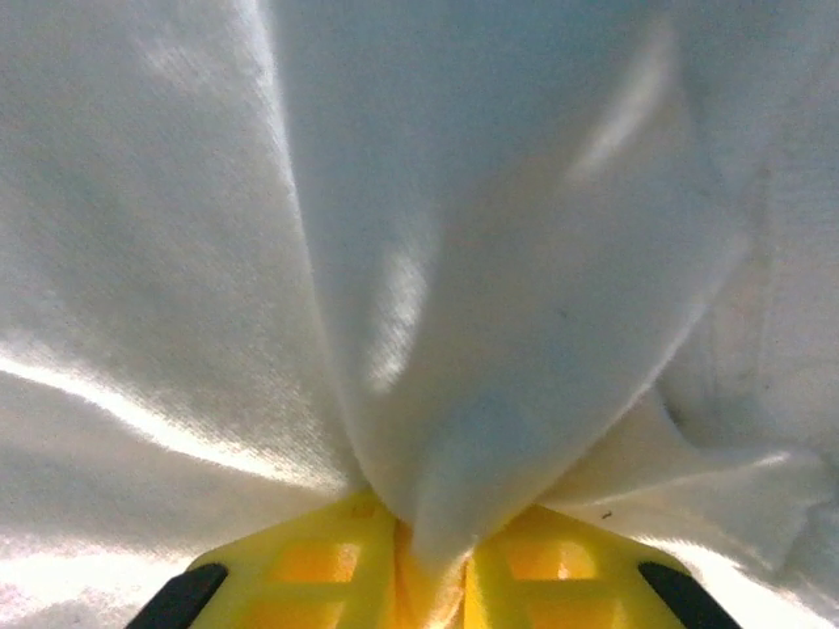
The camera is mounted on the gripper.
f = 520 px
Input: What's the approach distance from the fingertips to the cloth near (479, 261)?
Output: 0.5 centimetres
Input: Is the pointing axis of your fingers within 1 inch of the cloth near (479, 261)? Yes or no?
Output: no
